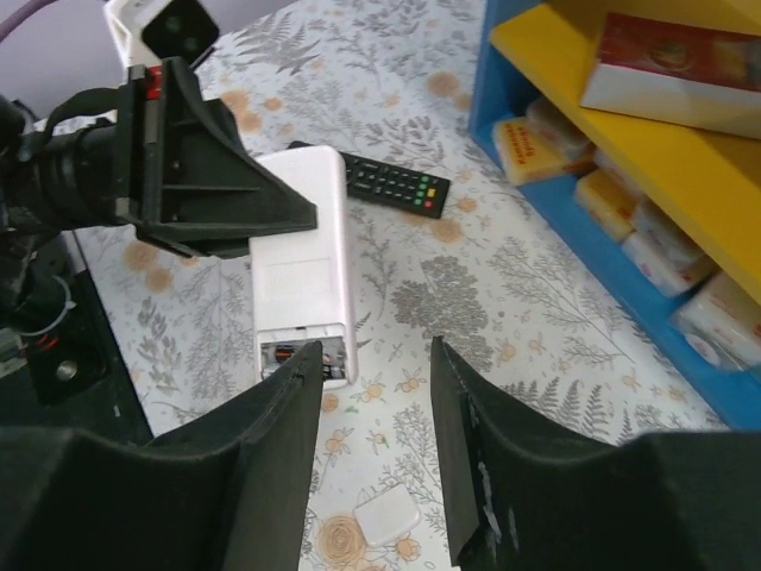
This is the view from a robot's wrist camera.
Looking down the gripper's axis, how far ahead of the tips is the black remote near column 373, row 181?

0.327 metres

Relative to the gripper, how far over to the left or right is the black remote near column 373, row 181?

0.008 metres to the left

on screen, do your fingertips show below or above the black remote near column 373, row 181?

below

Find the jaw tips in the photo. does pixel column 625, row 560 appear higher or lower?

lower

